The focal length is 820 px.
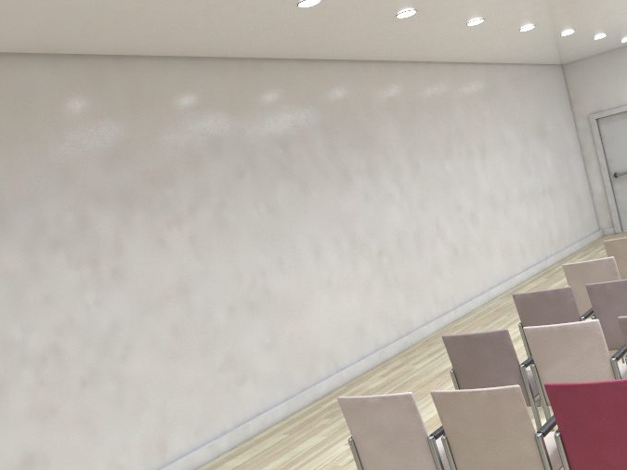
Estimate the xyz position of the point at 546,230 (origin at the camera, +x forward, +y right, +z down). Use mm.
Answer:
(14364, 4011, -71)

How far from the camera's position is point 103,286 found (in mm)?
6382

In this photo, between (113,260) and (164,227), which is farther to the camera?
(164,227)

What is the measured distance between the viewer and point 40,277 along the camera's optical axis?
5929mm

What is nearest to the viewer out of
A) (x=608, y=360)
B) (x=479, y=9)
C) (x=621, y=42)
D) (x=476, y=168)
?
(x=608, y=360)

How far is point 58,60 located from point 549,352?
425 centimetres

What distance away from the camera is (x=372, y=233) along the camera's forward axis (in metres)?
9.74

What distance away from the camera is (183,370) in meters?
6.91

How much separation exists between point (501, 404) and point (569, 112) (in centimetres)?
1383

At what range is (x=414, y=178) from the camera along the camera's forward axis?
427 inches

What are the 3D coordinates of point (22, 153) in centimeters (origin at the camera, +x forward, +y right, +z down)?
(599, -214, -60)

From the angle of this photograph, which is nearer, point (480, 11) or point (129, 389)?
point (129, 389)

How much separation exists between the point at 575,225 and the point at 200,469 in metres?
10.9

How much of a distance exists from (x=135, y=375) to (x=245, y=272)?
1.69 metres

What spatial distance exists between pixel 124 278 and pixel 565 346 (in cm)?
346

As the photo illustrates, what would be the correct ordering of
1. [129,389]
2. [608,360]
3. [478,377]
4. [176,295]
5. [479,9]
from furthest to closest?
1. [479,9]
2. [176,295]
3. [129,389]
4. [478,377]
5. [608,360]

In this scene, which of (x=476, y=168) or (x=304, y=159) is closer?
(x=304, y=159)

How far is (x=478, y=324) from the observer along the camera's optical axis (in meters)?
10.3

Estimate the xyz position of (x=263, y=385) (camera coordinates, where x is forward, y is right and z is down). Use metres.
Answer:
(7.70, -0.47, 1.42)

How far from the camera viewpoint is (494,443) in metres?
3.83

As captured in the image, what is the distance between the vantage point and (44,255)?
19.6ft

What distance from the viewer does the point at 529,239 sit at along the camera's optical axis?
44.8 ft

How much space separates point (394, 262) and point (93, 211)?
454cm
